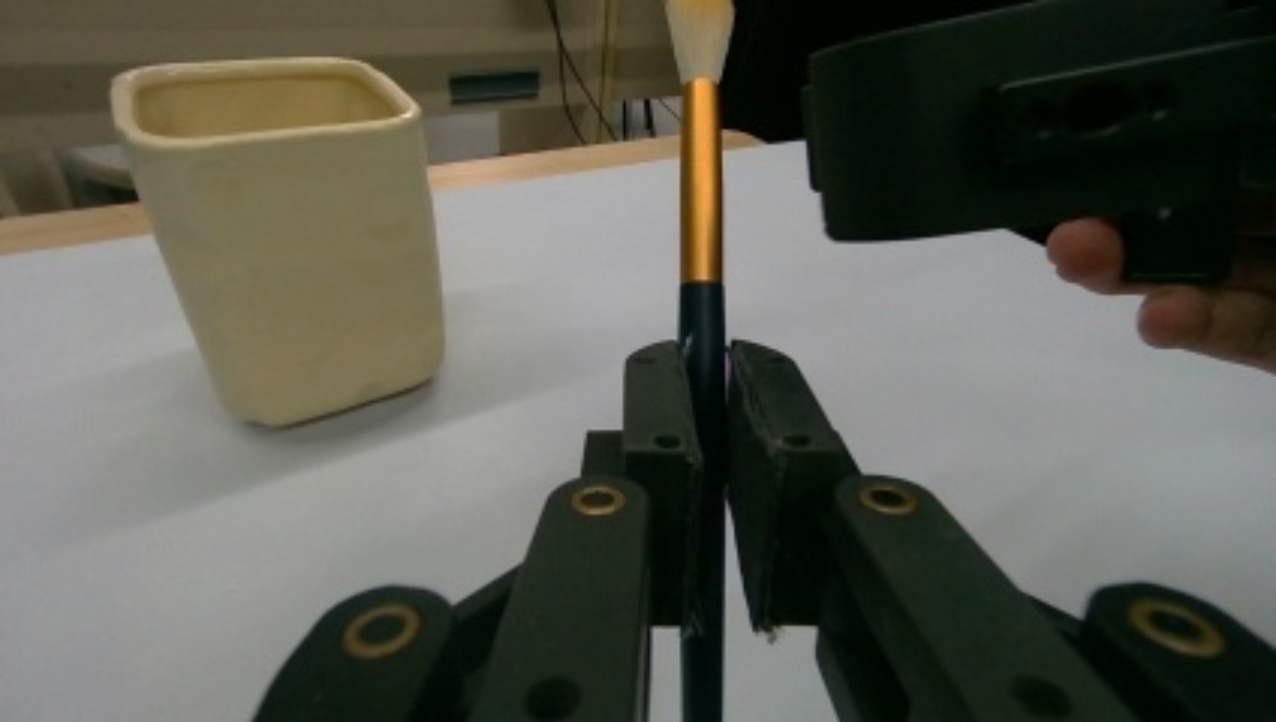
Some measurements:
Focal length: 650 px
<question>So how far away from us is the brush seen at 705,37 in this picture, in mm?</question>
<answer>96mm</answer>
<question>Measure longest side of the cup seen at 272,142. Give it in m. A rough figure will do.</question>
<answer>0.13m</answer>
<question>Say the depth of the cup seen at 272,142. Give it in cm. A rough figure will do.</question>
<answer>18cm</answer>
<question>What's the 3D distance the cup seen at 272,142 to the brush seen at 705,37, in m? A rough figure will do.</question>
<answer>0.14m</answer>
